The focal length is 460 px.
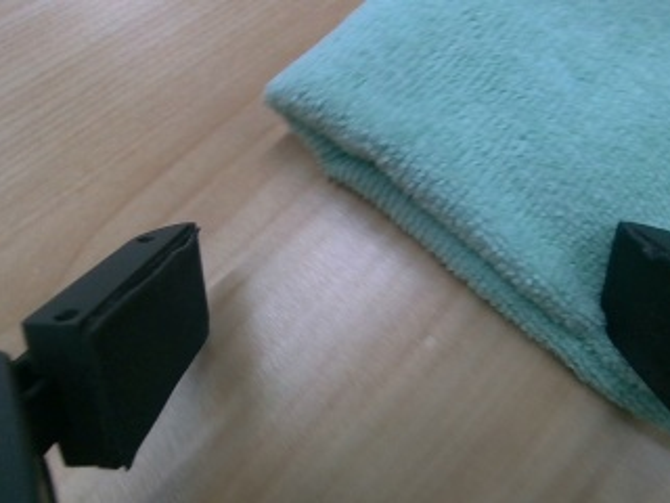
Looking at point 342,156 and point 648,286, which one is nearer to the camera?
point 648,286

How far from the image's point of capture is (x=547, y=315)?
8.9 cm

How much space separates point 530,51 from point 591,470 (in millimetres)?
94

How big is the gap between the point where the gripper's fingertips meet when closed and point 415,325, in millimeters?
13

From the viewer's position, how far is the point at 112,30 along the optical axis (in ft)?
0.463

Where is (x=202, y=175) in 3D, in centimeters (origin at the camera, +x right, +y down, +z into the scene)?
(-3.4, -2.0, 12.1)

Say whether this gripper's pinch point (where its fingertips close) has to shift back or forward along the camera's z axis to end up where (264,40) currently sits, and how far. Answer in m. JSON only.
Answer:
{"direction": "forward", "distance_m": 0.023}

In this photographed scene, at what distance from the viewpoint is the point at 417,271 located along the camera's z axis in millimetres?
107

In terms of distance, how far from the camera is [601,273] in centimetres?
8.8

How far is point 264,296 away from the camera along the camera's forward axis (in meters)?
0.108

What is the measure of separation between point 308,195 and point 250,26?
0.198 feet

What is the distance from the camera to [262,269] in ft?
0.362

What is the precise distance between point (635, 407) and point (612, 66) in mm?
79

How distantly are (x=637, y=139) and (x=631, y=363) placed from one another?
0.167ft

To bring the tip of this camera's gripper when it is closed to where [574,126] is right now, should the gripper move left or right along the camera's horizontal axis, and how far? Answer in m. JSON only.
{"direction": "right", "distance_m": 0.033}

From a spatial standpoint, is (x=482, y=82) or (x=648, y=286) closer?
(x=648, y=286)

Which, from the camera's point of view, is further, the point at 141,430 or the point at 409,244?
the point at 409,244

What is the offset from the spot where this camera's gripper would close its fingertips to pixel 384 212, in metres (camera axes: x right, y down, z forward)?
(-0.007, -0.017, 0.001)

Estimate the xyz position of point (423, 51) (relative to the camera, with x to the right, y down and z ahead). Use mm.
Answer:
(20, -46, 102)

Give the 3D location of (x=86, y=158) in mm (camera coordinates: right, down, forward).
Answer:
(-65, -25, 125)

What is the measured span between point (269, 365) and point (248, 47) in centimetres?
9.2

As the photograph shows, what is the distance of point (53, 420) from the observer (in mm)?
65

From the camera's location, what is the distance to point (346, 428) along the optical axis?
0.316 feet

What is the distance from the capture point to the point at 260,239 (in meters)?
0.113
